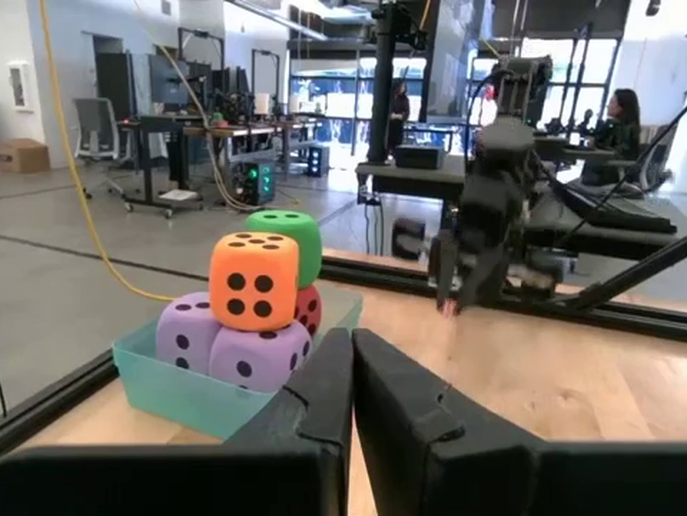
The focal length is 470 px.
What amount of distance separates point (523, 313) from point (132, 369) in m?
0.580

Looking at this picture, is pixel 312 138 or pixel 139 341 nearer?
pixel 139 341

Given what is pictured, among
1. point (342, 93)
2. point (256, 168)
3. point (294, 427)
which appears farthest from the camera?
point (342, 93)

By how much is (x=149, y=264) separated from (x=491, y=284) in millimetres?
2940

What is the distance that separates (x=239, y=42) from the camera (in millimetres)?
5379

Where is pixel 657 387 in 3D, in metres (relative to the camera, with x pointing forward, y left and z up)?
(0.570, -0.368, -0.153)

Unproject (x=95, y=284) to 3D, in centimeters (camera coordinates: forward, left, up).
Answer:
(269.7, 151.1, -16.1)

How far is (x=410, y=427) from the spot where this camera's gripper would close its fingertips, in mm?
44

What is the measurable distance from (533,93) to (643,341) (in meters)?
0.381

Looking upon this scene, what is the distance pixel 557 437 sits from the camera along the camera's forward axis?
0.467m

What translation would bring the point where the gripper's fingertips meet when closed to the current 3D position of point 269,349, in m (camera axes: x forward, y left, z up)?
(0.313, 0.070, -0.064)

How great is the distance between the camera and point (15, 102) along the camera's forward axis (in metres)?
5.307

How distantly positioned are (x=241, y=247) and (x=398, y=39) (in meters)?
0.931

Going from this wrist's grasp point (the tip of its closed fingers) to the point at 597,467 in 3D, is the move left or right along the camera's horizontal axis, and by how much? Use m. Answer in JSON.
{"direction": "right", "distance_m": 0.018}

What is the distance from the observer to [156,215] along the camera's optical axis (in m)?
4.282

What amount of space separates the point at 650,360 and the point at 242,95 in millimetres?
4837

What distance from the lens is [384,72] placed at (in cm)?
115.0

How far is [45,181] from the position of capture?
199.93 inches

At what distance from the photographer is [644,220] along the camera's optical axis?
102.5cm

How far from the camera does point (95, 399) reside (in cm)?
45.4

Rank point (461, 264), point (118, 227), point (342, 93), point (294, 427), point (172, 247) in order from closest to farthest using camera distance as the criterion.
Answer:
point (294, 427)
point (461, 264)
point (172, 247)
point (118, 227)
point (342, 93)

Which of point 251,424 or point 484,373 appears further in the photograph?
point 484,373

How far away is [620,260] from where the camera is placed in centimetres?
106.6

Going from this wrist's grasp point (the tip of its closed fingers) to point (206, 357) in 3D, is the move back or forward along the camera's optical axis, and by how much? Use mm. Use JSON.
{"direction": "forward", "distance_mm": 340}

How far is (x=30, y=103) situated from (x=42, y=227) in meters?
2.604

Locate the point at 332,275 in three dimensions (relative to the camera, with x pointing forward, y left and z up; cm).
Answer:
(82.9, 2.1, -3.2)

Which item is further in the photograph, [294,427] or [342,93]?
[342,93]
